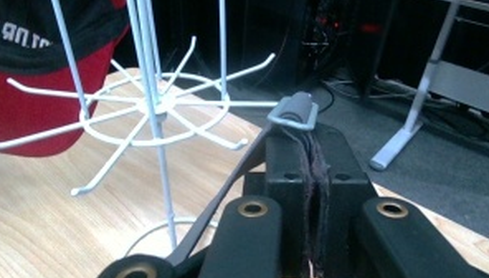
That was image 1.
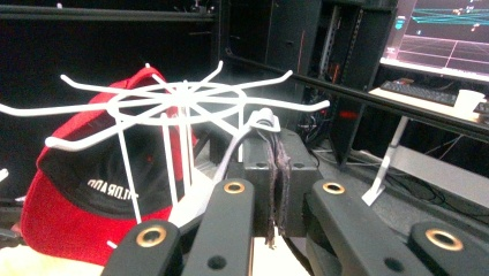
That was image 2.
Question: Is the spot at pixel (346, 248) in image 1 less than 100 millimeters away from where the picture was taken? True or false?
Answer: True.

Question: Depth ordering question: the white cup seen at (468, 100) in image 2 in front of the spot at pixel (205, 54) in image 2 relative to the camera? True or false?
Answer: True.

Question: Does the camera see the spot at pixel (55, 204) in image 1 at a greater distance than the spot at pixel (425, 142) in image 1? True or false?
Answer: False.

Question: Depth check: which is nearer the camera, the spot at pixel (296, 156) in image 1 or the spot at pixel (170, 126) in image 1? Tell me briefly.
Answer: The spot at pixel (296, 156) in image 1, I think.

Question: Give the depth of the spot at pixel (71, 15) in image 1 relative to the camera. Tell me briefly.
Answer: 353 millimeters from the camera.

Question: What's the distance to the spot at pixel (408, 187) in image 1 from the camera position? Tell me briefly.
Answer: Somewhere near 1384 millimeters.

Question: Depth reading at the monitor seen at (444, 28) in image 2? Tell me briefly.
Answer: I'd say 1140 millimeters.

